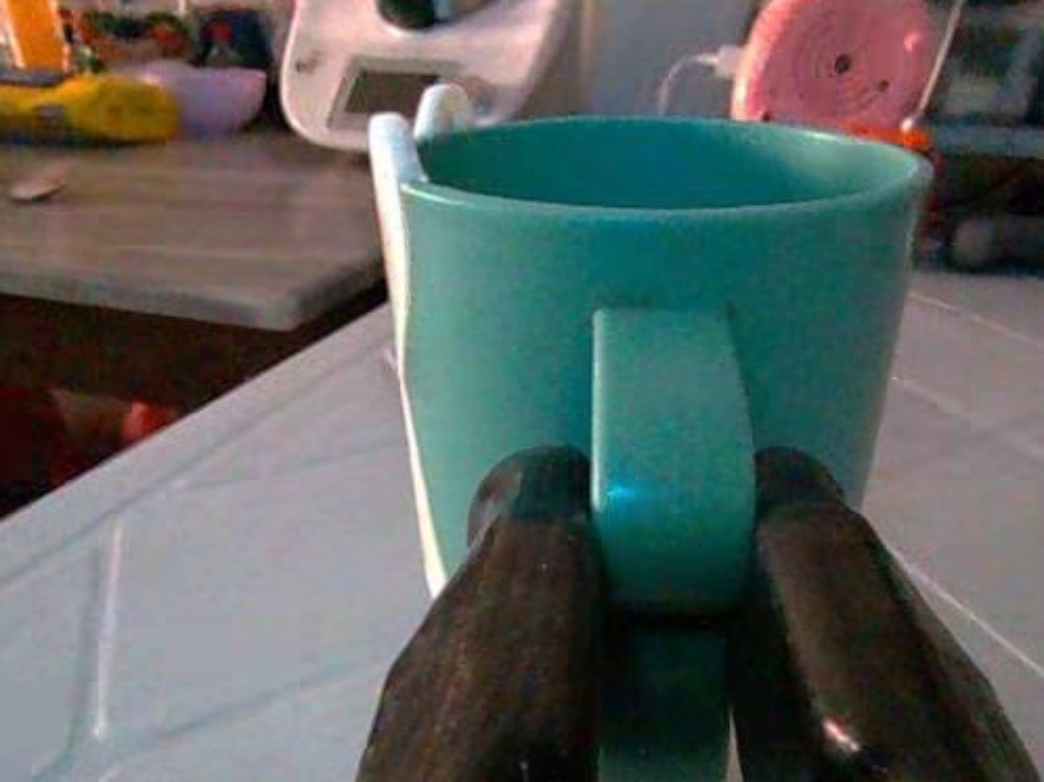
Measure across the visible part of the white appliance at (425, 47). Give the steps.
True size ≈ 29.4 cm
Edges: (288, 47), (573, 47)
Apparent size = 573 - 288 = 285 px
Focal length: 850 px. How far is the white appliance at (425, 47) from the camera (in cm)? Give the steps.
Distance from the camera = focal length * true size / apparent size = 850 * 29.4 / 285 = 87.7 cm
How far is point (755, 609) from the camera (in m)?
0.073
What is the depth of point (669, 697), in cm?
8.4
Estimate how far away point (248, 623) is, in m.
0.211
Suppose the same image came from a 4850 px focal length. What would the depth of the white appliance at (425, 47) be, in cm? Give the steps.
Distance from the camera = focal length * true size / apparent size = 4850 * 29.4 / 285 = 500.3 cm
